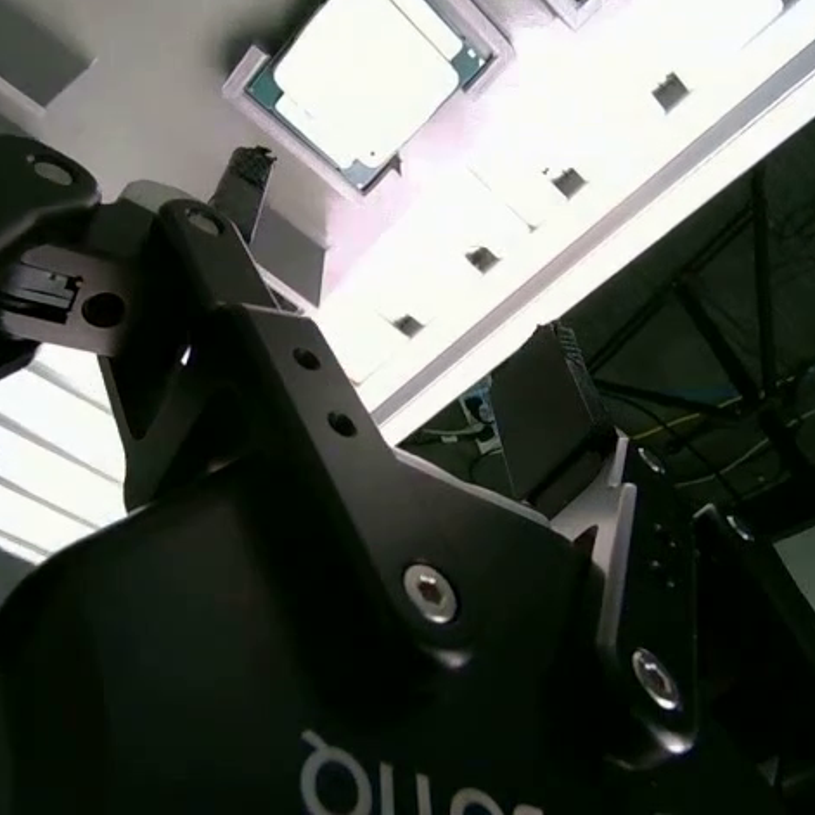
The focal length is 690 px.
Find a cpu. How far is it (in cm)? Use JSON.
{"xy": [364, 64], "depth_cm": 19.2}
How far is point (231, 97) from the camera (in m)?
0.200
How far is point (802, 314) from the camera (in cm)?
122.2
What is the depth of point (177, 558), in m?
0.068
